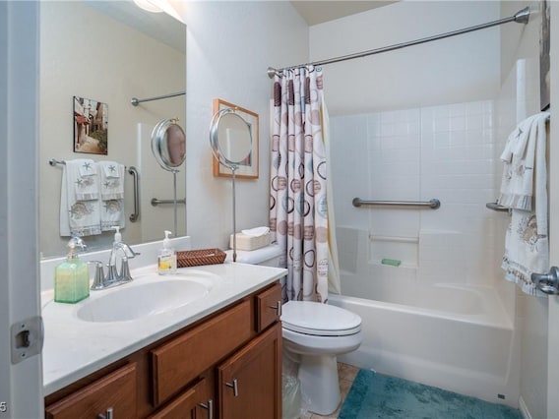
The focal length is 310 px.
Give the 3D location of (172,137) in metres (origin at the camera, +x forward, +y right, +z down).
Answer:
(1.36, -0.48, -0.33)

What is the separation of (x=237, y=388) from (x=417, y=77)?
8.56 feet

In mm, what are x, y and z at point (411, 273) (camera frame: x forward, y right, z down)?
(2502, 1055, 516)

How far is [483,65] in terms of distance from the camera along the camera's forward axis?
2347 mm

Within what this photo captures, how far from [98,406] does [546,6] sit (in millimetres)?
1842

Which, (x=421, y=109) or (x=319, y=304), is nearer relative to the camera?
(x=319, y=304)

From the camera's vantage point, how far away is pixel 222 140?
5.00 feet

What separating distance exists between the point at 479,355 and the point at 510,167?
100cm

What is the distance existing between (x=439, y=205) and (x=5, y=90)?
104 inches

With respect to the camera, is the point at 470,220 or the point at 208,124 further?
the point at 470,220

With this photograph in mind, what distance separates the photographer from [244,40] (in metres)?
1.86

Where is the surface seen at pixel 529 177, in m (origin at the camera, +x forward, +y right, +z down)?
(1.21, 0.95, -0.12)

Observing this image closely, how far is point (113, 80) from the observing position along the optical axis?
3.63ft

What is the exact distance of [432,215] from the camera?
250 cm

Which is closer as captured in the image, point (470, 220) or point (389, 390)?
point (389, 390)

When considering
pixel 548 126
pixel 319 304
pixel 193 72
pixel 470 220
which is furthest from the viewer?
pixel 470 220

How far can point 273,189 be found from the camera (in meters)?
2.03

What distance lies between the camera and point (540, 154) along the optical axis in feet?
3.84

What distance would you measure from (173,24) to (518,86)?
1686mm

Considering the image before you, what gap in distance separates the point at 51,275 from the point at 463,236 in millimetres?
2555

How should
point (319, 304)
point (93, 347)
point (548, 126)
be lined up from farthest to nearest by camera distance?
point (319, 304)
point (548, 126)
point (93, 347)

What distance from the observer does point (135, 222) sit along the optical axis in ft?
3.92

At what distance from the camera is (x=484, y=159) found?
2338 mm
